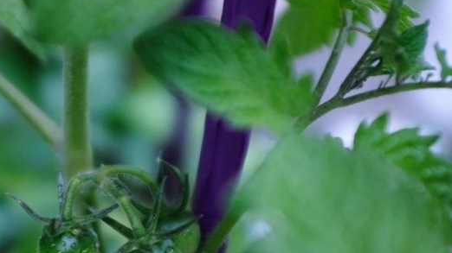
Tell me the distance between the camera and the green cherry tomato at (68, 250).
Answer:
Its depth is about 24.8 centimeters.
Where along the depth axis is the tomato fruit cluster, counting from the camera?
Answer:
It's about 25.0 centimeters away.
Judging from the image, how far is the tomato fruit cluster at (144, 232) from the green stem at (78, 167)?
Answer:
approx 4.1 centimeters
